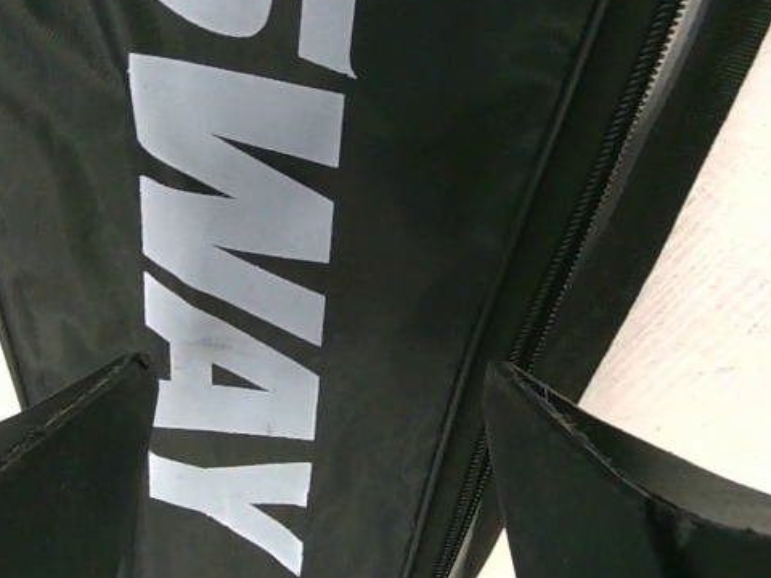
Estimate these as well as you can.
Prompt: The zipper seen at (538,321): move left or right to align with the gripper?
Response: Left

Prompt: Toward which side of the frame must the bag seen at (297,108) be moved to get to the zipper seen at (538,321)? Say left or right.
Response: Right

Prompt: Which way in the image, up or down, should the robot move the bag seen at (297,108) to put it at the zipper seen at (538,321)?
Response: Down

